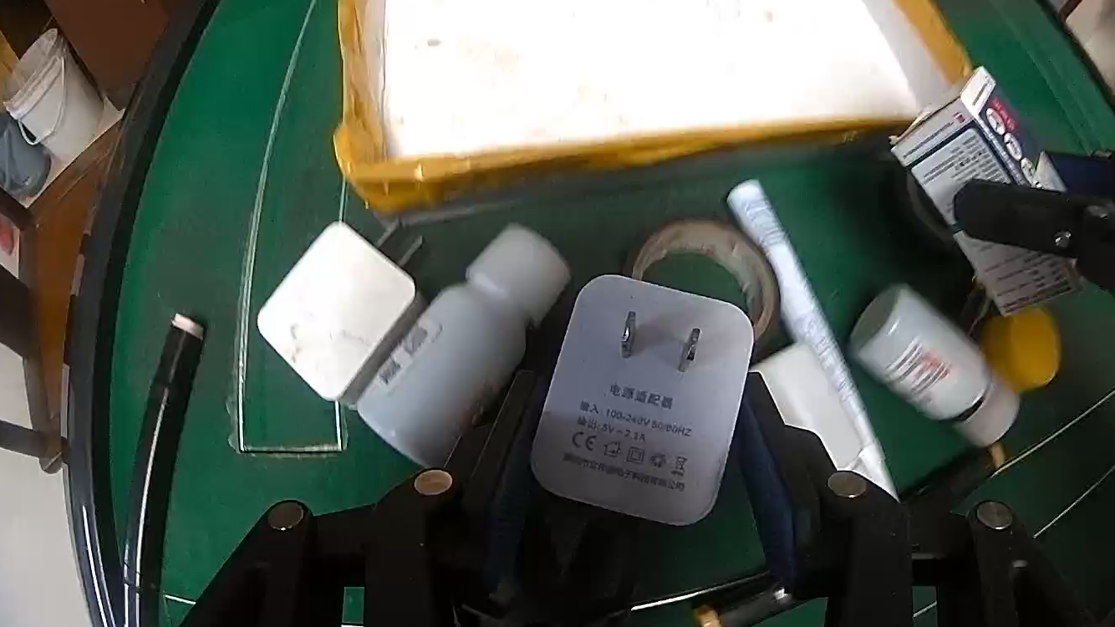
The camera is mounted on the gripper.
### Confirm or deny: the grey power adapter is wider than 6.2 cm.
no

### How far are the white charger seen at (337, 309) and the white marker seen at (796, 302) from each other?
~15.7 cm

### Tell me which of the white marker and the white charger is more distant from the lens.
the white marker

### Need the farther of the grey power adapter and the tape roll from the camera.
the tape roll

